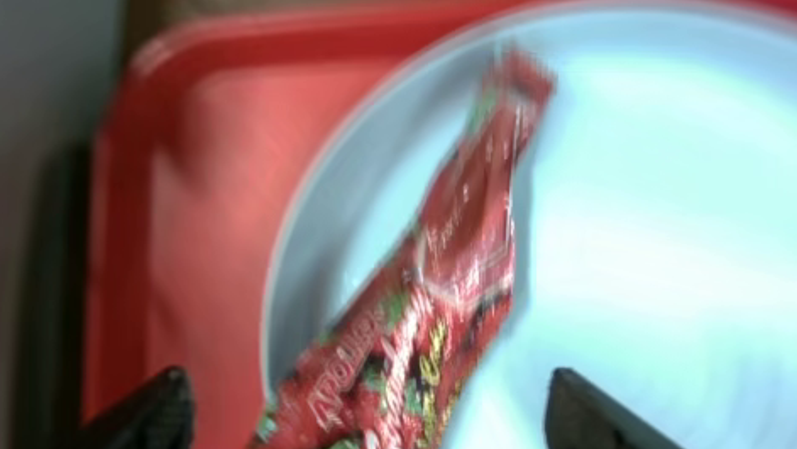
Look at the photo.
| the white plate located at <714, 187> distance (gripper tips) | 0.11 meters |
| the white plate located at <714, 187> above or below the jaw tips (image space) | above |
